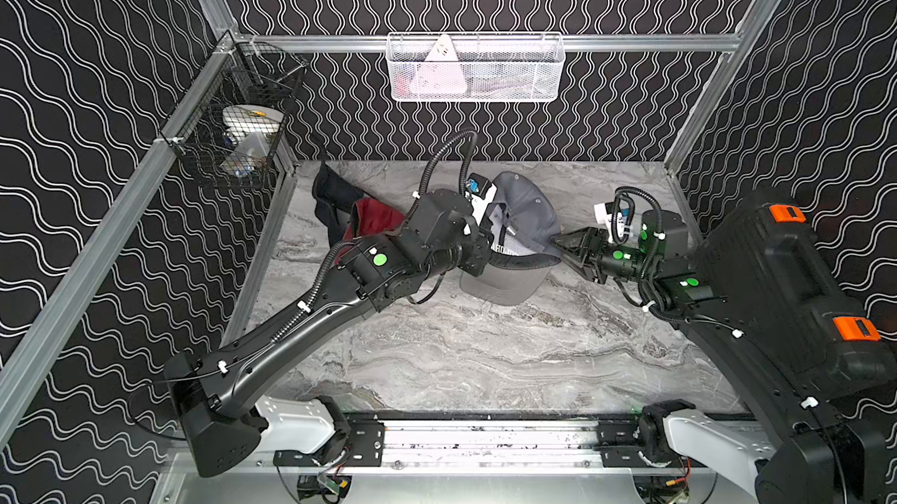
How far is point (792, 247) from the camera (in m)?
0.732
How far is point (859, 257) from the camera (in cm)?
65.8
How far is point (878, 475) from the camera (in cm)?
40.0
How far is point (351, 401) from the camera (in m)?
0.814
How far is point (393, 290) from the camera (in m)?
0.467
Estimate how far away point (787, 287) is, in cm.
71.9
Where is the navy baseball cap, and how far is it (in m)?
(334, 195), 1.073 m
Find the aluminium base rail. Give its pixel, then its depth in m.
(567, 452), 0.763 m
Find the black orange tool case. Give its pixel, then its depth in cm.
(767, 253), 76.0 cm
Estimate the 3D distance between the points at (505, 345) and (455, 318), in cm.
12.7
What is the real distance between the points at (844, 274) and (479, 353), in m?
0.678
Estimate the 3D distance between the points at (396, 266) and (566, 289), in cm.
61.5
